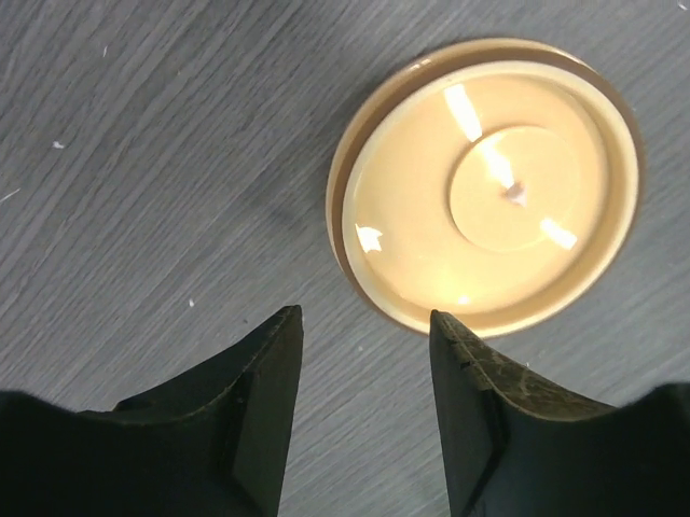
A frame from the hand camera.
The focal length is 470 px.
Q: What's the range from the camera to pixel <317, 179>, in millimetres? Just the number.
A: 170
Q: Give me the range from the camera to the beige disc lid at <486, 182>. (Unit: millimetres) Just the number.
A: 160
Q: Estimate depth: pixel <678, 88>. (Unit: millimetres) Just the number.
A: 157
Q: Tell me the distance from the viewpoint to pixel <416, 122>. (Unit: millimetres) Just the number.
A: 149
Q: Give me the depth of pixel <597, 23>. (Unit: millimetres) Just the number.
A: 146
